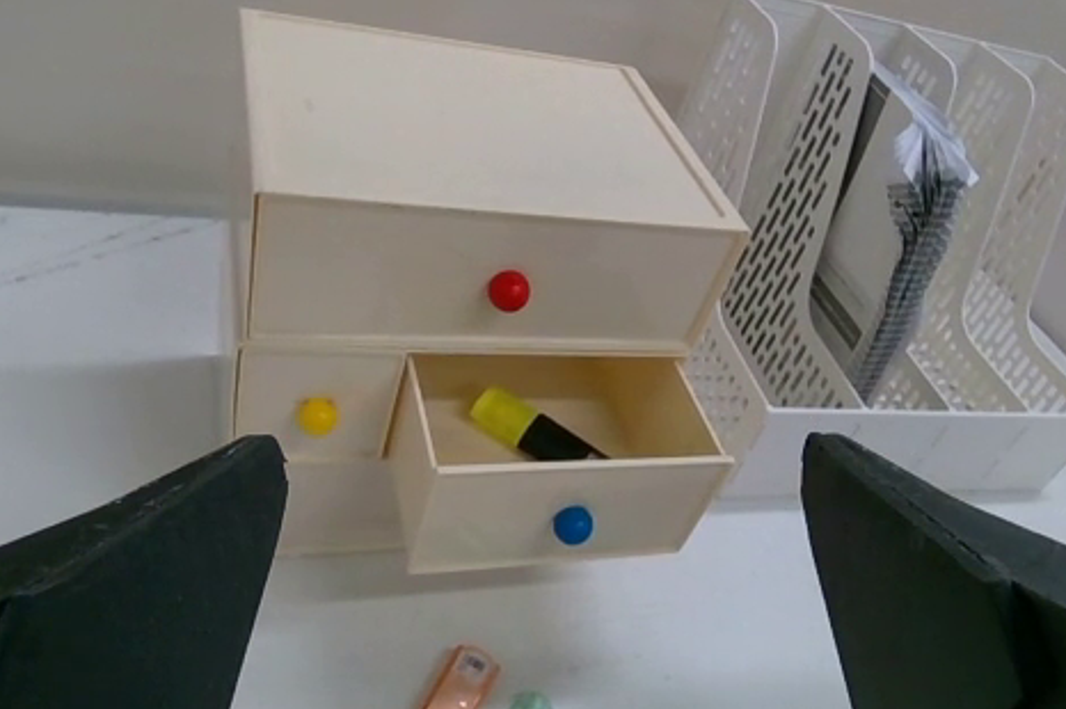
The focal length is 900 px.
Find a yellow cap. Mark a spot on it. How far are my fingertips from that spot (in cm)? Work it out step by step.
Where the fingertips would meet: at (536, 453), depth ≈ 14.9 cm
Yellow cap: at (502, 412), depth ≈ 49.5 cm
Forward = object depth - fingertip depth = 49.5 - 14.9 = 34.6 cm
Right of the fingertips ≈ -3.2 cm
Down from the fingertips ≈ 1.5 cm
Distance = √(forward² + right² + down²) = √(34.6² + (-3.2)² + 1.5²) = 34.8 cm
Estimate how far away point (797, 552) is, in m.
0.621
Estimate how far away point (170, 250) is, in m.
0.666
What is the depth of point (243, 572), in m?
0.131
